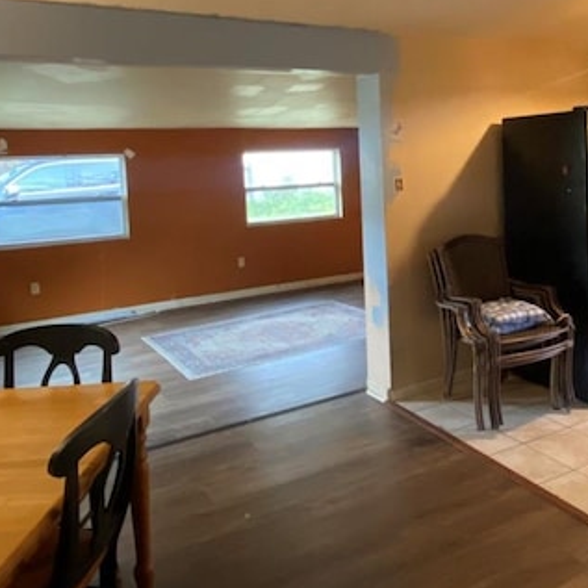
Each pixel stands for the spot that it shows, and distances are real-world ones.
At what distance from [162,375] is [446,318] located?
2.24 m

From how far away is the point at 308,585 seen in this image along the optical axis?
7.99 ft

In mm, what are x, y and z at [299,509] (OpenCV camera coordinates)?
(53, 909, 2932)

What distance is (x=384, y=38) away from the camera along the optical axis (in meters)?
3.43

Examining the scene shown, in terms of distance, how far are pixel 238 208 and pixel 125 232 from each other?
1248mm

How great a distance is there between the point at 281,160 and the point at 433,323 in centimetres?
417

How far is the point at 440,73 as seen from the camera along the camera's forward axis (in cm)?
364

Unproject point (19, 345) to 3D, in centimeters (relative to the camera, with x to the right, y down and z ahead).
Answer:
(-97, 16, 252)

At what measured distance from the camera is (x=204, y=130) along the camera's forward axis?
6979mm

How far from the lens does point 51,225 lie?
6.65 metres

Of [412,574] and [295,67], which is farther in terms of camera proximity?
[295,67]

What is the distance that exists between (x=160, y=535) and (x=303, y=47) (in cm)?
238

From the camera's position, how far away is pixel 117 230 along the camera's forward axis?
687 cm

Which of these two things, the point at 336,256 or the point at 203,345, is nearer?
the point at 203,345

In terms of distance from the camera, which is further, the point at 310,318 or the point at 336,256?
the point at 336,256

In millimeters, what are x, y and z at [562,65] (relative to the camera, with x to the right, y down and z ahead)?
(1926, -1627, 4005)

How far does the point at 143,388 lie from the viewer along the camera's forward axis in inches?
87.7

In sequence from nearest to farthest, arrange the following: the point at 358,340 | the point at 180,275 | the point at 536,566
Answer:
the point at 536,566, the point at 358,340, the point at 180,275

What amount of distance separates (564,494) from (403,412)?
120 centimetres

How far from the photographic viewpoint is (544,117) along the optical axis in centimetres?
342

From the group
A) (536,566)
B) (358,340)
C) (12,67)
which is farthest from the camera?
(358,340)

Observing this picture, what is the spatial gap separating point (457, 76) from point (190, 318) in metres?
3.98

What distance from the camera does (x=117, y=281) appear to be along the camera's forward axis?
6.92 metres
